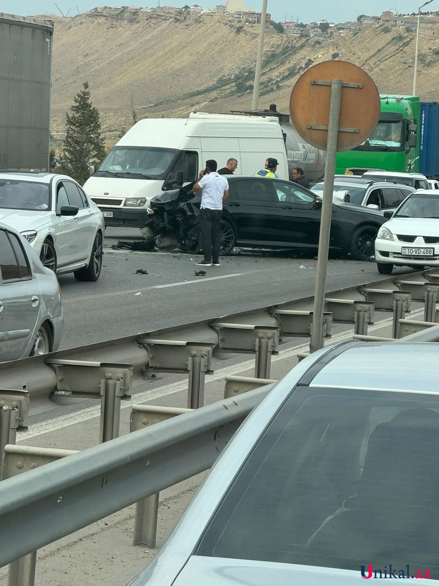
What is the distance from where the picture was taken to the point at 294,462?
8.63 feet

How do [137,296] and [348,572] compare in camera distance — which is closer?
[348,572]

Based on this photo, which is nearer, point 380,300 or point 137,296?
point 380,300

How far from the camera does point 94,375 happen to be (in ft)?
17.3

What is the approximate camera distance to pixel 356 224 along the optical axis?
20.9 m

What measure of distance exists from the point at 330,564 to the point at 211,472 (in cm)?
45

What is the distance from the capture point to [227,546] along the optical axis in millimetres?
2328

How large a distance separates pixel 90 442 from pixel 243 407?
82.8 inches

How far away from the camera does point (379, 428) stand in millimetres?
2713

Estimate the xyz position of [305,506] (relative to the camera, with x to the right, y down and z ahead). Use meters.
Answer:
(0.21, 0.52, 2.50)

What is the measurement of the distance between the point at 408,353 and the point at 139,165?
21100 mm

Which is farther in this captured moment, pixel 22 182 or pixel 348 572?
pixel 22 182

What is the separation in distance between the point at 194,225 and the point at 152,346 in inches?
575

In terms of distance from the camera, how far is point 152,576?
223 cm

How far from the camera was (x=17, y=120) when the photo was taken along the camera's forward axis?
19031 millimetres

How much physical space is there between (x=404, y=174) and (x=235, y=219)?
8660 millimetres

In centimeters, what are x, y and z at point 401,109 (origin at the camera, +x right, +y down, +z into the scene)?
(627, -631, 3509)

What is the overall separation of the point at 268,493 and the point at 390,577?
1.43 feet

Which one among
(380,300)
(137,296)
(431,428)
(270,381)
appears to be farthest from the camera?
(137,296)

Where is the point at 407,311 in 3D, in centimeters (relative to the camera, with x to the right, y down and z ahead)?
(178, 17, 962)

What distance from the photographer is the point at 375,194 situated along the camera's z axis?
24094 mm

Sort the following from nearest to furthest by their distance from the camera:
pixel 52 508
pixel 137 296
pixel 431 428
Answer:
pixel 431 428
pixel 52 508
pixel 137 296

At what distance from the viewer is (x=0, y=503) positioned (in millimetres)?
3041
